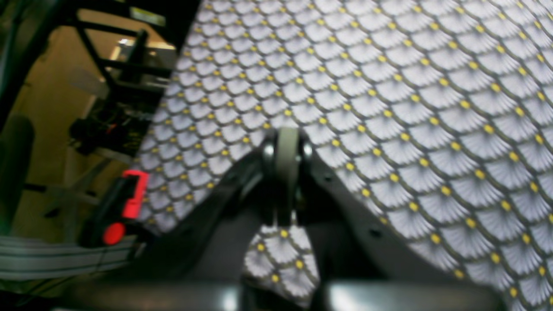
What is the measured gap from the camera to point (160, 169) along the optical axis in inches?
11.37

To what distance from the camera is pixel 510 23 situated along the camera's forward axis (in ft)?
0.700

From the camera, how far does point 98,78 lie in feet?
3.529

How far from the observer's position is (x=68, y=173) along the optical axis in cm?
132.8

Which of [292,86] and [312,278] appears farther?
[292,86]

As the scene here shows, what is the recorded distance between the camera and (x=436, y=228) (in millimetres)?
188

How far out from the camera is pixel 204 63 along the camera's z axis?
31.8 cm

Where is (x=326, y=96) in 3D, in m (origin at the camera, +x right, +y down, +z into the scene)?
(0.049, -0.065, 0.251)

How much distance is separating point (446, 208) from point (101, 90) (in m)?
1.345

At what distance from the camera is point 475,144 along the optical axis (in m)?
0.196

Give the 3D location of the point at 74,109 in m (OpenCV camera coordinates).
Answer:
(-1.299, -0.303, 1.463)

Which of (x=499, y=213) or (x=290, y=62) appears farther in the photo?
(x=290, y=62)

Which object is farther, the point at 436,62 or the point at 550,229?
the point at 436,62

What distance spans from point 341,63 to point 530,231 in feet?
0.707

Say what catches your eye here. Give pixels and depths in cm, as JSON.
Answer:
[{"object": "red-and-black clamp", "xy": [128, 203], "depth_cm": 27.9}]

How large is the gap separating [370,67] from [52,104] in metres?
2.095

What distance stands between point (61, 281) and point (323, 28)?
71.7 centimetres

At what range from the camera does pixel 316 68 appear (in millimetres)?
264
